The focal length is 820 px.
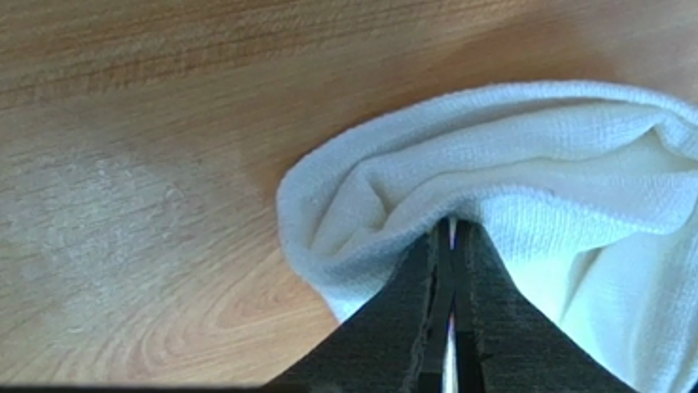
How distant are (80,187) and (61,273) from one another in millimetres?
16

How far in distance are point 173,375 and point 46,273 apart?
0.153 feet

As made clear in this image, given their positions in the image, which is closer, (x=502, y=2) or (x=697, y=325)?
(x=502, y=2)

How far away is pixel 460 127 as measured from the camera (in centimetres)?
14.1

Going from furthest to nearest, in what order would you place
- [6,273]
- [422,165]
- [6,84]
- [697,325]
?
[697,325]
[422,165]
[6,273]
[6,84]

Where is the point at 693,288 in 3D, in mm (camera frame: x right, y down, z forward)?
(69, 18, 157)

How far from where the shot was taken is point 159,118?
0.355 ft

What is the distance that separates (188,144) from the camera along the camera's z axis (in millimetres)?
115

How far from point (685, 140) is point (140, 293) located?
0.103 metres

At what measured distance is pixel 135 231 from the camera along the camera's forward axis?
0.123 metres

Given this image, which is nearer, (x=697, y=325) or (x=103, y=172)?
(x=103, y=172)

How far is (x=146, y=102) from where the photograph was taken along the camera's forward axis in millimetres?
105

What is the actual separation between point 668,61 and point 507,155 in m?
0.063

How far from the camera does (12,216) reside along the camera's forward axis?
10.8cm

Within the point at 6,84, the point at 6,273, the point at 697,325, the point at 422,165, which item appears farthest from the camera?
the point at 697,325

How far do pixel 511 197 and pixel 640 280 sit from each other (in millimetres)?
44

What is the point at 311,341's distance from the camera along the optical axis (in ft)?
0.590

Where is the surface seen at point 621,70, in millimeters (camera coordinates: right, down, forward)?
(58, -27, 168)

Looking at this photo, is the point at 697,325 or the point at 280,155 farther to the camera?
the point at 697,325

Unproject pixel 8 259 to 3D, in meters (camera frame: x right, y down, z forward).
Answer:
(-0.044, 0.008, 0.113)

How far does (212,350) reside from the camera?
0.159 m

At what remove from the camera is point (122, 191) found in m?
0.115

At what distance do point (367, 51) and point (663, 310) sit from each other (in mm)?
85
